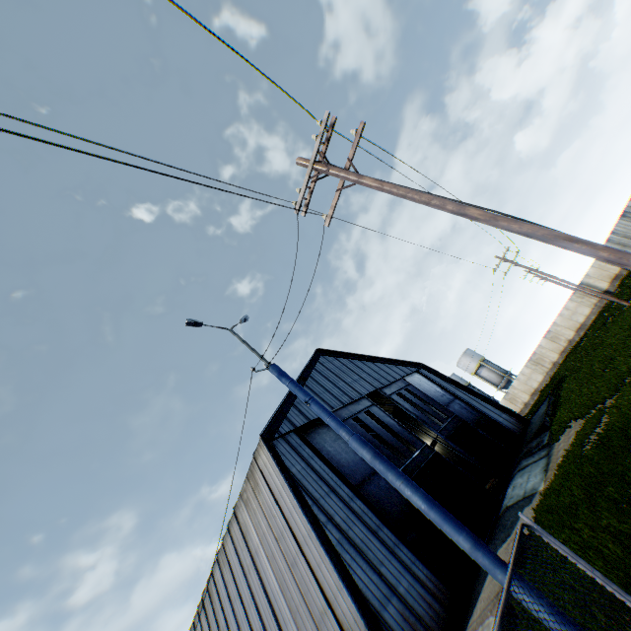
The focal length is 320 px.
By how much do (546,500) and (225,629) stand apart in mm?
19398

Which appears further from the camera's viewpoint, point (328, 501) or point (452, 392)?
point (452, 392)

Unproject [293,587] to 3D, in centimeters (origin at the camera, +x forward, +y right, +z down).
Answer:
(1392, -98, 1199)

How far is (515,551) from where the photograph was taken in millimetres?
4535

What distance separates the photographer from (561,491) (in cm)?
1123

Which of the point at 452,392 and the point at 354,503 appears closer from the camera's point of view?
the point at 354,503

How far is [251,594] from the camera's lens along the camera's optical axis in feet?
54.0

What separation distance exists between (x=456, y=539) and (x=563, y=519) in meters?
8.64

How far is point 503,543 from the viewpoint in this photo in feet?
43.1

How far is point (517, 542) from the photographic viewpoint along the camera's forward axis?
470 cm

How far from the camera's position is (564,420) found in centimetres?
1944

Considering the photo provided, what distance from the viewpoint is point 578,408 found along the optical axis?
59.6ft

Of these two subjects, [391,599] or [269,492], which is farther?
[269,492]

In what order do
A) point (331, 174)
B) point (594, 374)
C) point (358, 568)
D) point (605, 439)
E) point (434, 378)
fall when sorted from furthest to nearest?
point (434, 378) > point (594, 374) > point (358, 568) > point (605, 439) > point (331, 174)

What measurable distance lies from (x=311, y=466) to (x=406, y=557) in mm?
5674

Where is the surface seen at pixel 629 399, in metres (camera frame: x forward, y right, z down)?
(11.28, 11.23, 3.01)

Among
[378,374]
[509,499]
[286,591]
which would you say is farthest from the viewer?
[378,374]

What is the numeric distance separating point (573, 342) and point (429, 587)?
144ft

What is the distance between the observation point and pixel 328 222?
25.2 ft

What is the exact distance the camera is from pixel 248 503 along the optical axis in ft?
57.0

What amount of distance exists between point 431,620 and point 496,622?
11.7m

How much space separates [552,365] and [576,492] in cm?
4310

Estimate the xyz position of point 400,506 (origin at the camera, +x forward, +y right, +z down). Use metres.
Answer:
(16.81, 4.54, 10.17)
